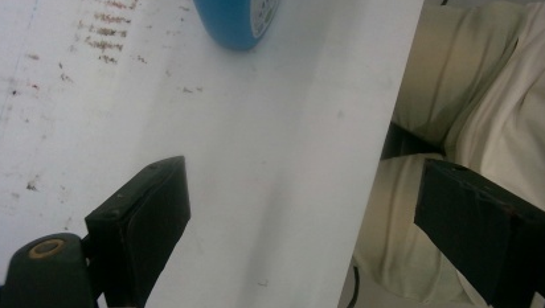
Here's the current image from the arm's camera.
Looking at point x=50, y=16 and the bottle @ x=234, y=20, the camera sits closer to the bottle @ x=234, y=20.
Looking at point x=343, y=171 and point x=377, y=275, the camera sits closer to point x=343, y=171.
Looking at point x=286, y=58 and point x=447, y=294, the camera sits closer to point x=286, y=58.
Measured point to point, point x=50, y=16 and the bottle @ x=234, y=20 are 16.6 cm apart.
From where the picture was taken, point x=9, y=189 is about 22.8 cm away.
